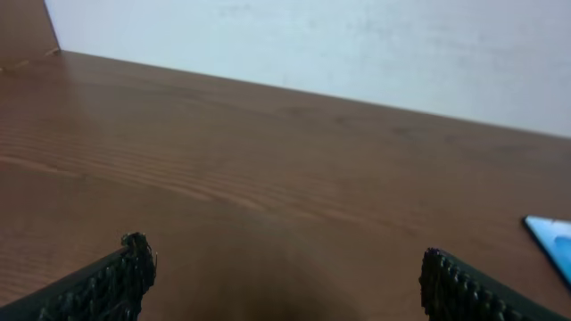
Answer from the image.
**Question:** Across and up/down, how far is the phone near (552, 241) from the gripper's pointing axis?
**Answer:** right by 31.6 cm and down by 16.4 cm

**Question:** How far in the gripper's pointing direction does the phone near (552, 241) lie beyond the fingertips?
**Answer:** 19.4 cm

